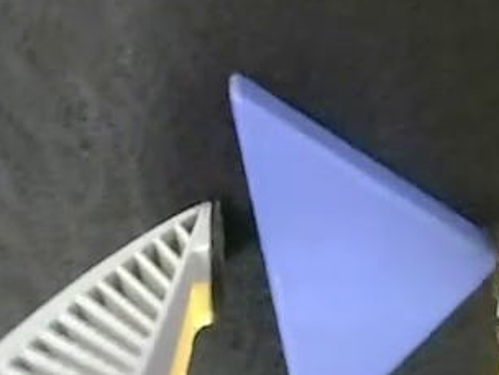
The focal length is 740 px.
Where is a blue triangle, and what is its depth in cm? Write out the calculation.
Pixel: (373, 262)
Opposite edges: (264, 264), (467, 221)
Size in the image = sqrt((467 - 264)^2 + (264 - 221)^2) = 208 px
Real size: about 3.1 cm
Depth = focal length * real size / size in the image = 740 * 3.1 / 208 = 11.0 cm
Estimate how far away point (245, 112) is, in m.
0.103
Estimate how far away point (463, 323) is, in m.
0.121
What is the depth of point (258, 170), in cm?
10.6
